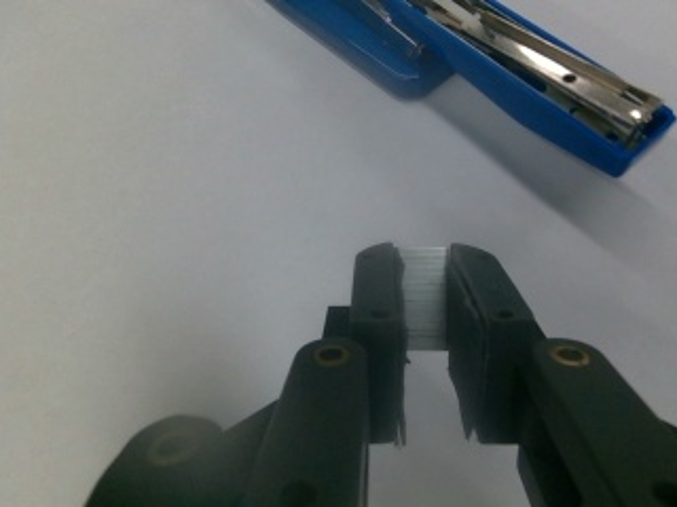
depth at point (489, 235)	159 millimetres
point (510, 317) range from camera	71 millimetres
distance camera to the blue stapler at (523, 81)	143 millimetres
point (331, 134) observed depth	187 millimetres
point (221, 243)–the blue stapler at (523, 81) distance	120 millimetres
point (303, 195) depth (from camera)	178 millimetres
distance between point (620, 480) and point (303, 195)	147 millimetres
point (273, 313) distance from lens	162 millimetres
